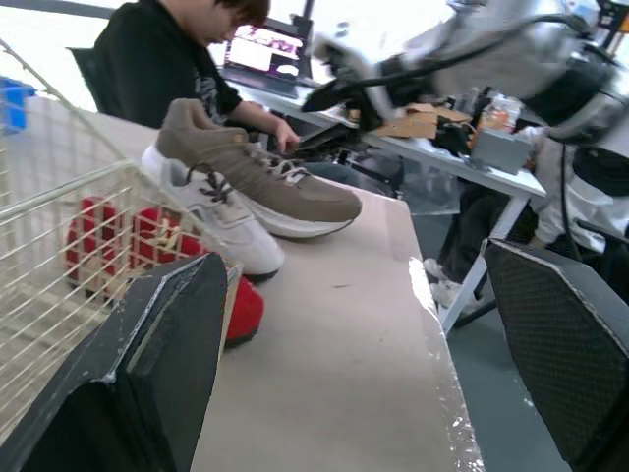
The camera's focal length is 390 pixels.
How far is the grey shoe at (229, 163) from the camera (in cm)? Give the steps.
Real span: about 23.4 cm
Opposite edges: (163, 124), (341, 228)
Span in pixels = sqrt((341 - 163)^2 + (228 - 124)^2) = 206 px
Depth = focal length * real span / span in pixels = 390 * 23.4 / 206 = 44.3 cm
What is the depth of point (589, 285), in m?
0.07
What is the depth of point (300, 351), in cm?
31.7
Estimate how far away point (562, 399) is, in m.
0.07
